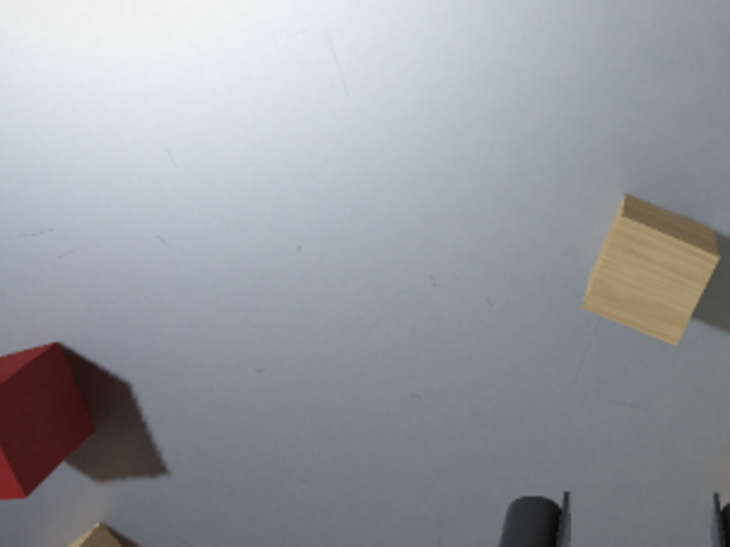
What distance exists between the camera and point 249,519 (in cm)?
31.6

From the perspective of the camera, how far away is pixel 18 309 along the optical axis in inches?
12.66

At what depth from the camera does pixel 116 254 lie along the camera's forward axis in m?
0.293

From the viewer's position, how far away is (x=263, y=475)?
305mm

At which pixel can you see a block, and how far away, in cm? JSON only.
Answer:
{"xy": [651, 271], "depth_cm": 19.9}

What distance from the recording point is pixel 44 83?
28.2 cm

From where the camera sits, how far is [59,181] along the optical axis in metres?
0.293

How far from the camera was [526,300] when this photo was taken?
0.803 feet
